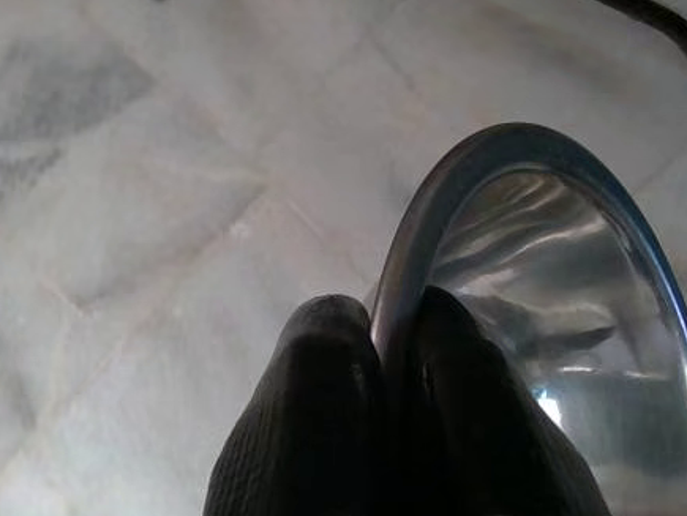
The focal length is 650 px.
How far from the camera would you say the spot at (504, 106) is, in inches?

Roughly 28.6 in

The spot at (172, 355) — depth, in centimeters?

Roughly 68.9 cm

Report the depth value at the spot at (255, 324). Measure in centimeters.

Roughly 68.7 cm

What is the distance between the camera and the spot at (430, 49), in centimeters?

Roughly 73.6 cm

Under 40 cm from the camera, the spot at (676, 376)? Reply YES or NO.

YES

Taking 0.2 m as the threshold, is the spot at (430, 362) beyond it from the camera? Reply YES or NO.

NO

